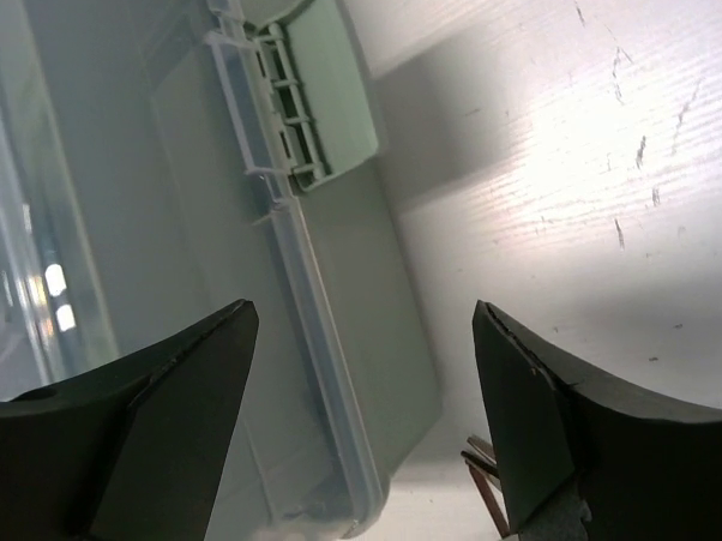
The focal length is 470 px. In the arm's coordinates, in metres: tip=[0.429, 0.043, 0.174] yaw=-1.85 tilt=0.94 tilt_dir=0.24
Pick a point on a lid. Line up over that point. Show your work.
Lid: at (137, 228)
Where the gripper would land: (523, 263)
Error right in the image ≈ -0.101 m
Error up in the image ≈ 0.025 m
Image right, in the arm's axes = (cos(yaw), sin(yaw)) = (cos(-1.85), sin(-1.85)) = (-0.276, -0.961)
Image up, in the arm's axes = (-sin(yaw), cos(yaw)) = (0.961, -0.276)
Move = error right * image right + error up * image up = -0.101 * (-0.276, -0.961) + 0.025 * (0.961, -0.276) = (0.052, 0.090) m
Goal = tip + move = (0.429, 0.043) + (0.052, 0.090) = (0.481, 0.133) m
Distance to move = sqrt(0.052^2 + 0.090^2) = 0.104 m
Lined up before the move (within 0.02 m)? 0.104 >= 0.02, so no
